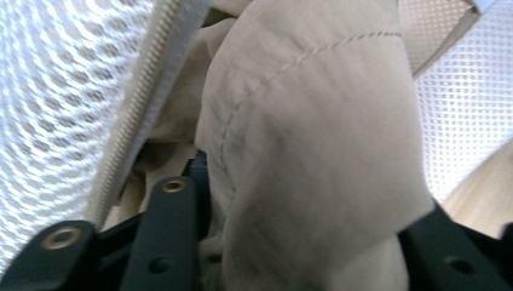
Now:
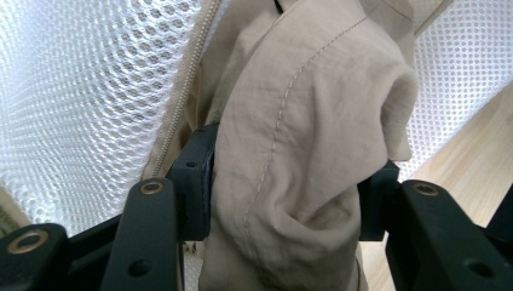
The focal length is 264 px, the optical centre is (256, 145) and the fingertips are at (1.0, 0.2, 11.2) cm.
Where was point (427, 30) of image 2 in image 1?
[426, 74]
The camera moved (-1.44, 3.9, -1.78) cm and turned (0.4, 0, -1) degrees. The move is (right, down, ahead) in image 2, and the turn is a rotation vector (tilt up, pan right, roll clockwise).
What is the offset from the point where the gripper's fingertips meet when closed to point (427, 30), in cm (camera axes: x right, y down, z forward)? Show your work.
Same point in image 1: (426, 74)
Lens distortion: small
With the camera's turn undone = (426, 74) rotated by (-0.4, 0, 1) degrees = (427, 79)
Parallax in y = 79 - 30 = 49 px
Pixels from centre = 79 - 145 = -66 px
Depth = (focal length × move down - pixels from centre × move ahead) / parallax = (264 × 3.9 - (-66) × (-1.78)) / 49 = (1029.6 - 117.48) / 49 = 912.12 / 49 = 18.6 cm
Right of the camera ≈ 12.2 cm
Down from the camera ≈ -8.2 cm
From the fingertips = (right, down, depth) - fingertips = (12.2, -8.2, 18.6) - (1.0, 0.2, 11.2) = (11.2, -8.4, 7.4) cm
Between the fingers? no
